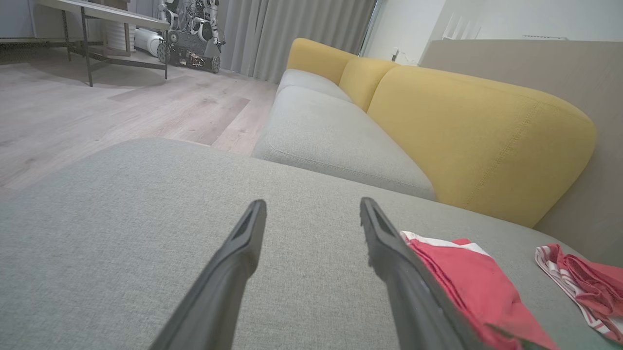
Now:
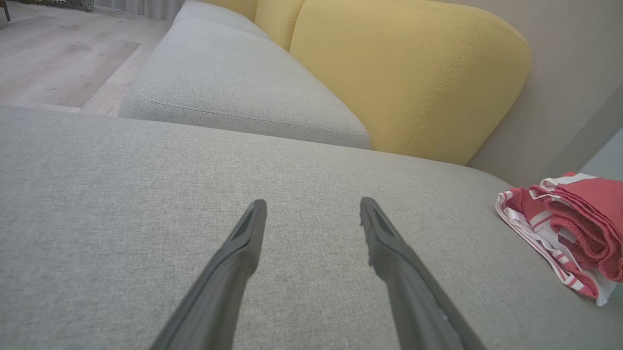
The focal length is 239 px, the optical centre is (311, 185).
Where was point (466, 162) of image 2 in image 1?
[533, 225]
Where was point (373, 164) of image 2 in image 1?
[431, 210]
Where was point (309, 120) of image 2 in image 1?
[383, 172]
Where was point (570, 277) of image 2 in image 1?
[597, 321]
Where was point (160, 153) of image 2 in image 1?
[298, 184]
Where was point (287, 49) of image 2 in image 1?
[366, 111]
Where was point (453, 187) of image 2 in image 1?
[501, 238]
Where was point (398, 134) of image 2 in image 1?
[460, 191]
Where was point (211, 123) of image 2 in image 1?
[312, 168]
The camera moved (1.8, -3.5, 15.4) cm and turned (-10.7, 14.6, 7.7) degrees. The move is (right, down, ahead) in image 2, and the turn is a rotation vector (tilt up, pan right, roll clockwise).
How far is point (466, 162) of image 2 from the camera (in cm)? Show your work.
In image 1: (533, 225)
Lens distortion: too large to triangulate
Estimated depth ≈ 73.0 cm
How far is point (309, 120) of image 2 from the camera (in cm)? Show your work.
In image 1: (383, 172)
Lens distortion: small
Corrected for the turn = (383, 172) rotated by (10.7, -14.6, -7.7) degrees = (316, 122)
Parallax in x = 316 − 309 = 7 px, too small to triangulate
Estimated depth ≈ 53.7 cm
